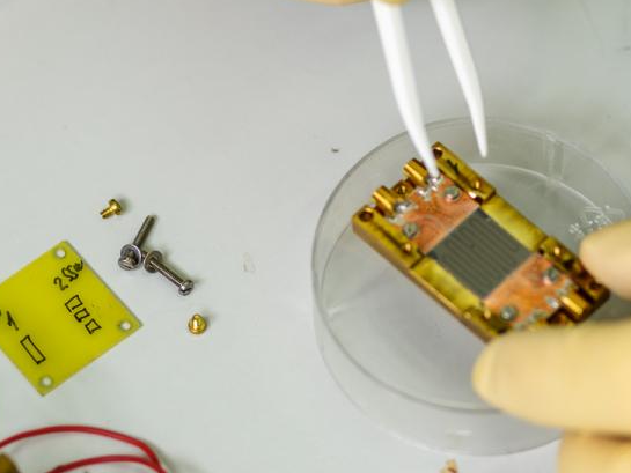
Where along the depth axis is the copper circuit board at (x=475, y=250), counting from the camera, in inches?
About 12.9in.
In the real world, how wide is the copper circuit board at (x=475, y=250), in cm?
Best guess: 2.2cm.
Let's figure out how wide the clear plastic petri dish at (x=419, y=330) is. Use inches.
Somewhere near 2.3in.
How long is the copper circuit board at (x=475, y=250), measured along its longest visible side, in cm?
It measures roughly 4.5cm.
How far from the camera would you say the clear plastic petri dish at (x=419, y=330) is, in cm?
Approximately 32.9cm.
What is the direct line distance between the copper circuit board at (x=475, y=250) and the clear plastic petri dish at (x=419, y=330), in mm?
~18mm
